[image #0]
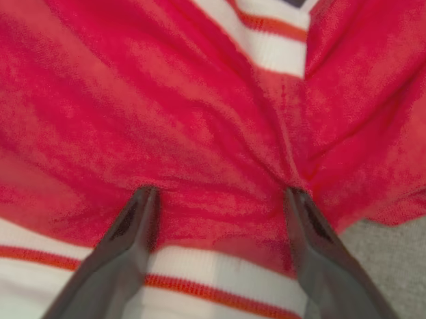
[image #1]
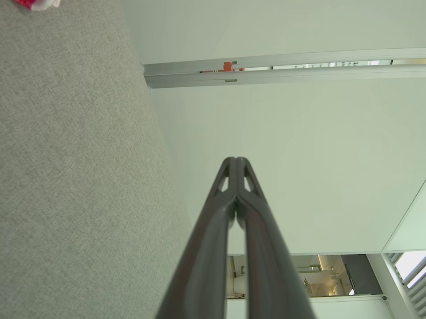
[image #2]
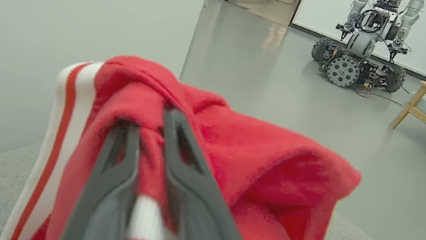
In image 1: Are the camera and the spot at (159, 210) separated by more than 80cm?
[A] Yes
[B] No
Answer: B
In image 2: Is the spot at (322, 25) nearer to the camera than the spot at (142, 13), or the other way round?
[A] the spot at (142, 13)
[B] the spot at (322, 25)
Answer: A
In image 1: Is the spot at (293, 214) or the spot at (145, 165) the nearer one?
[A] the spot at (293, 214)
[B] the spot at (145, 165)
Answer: B
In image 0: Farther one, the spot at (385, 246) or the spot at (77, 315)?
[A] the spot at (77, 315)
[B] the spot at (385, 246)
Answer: B
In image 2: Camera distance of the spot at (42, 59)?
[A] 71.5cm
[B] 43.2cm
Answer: A
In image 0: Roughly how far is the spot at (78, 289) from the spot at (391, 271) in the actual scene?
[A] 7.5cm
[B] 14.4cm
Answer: A
